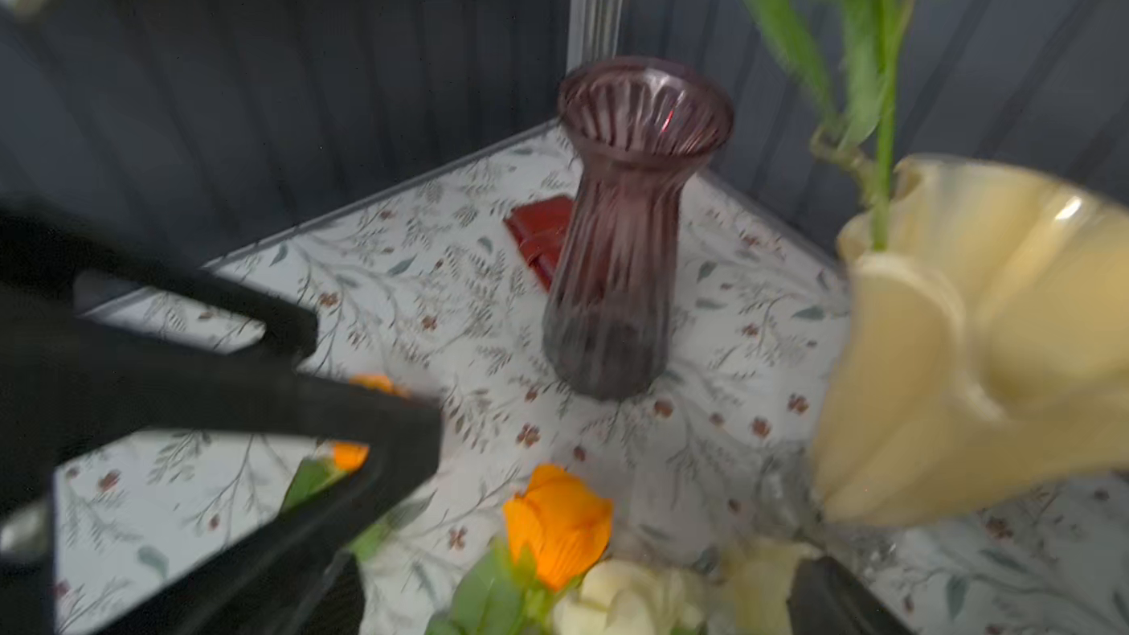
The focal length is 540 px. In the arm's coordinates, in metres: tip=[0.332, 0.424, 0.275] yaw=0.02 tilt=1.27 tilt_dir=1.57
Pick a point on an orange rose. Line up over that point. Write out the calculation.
Orange rose: pixel (554, 518)
Going straight down, the gripper lands: below the picture
Error right in the picture ≈ -0.002 m
Error up in the picture ≈ 0.097 m
Picture right, in the arm's axes = (cos(yaw), sin(yaw)) = (cos(0.02), sin(0.02)) = (1.000, 0.020)
Picture up, in the arm's axes = (-sin(yaw), cos(yaw)) = (-0.020, 1.000)
Move = error right * picture right + error up * picture up = -0.002 * (1.000, 0.020) + 0.097 * (-0.020, 1.000) = (-0.004, 0.097) m
Goal = tip + move = (0.332, 0.424) + (-0.004, 0.097) = (0.328, 0.521) m
Distance to move = sqrt((-0.004)^2 + 0.097^2) = 0.097 m
Lined up before the move (within 0.02 m)? 0.097 >= 0.02, so no
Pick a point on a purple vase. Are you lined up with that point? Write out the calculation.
Purple vase: pixel (645, 116)
Going straight down, the gripper lands: below the picture
Error right in the picture ≈ 0.039 m
Error up in the picture ≈ 0.259 m
Picture right, in the arm's axes = (cos(yaw), sin(yaw)) = (cos(0.02), sin(0.02)) = (1.000, 0.020)
Picture up, in the arm's axes = (-sin(yaw), cos(yaw)) = (-0.020, 1.000)
Move = error right * picture right + error up * picture up = 0.039 * (1.000, 0.020) + 0.259 * (-0.020, 1.000) = (0.034, 0.260) m
Goal = tip + move = (0.332, 0.424) + (0.034, 0.260) = (0.366, 0.684) m
Distance to move = sqrt(0.034^2 + 0.260^2) = 0.262 m
Lined up (within 0.02 m)? 0.262 >= 0.02, so no
